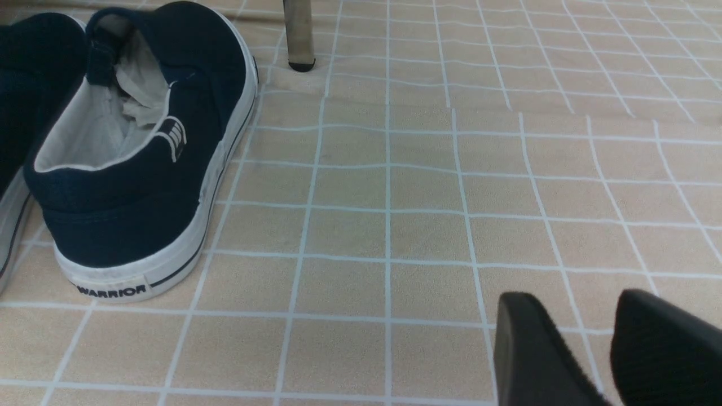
pixel (492,157) depth beyond pixel (64,331): 11.9cm
pixel (639,20) depth beyond pixel (239,212): 25.3cm
pixel (598,132) depth beyond pixel (701,314): 11.6cm
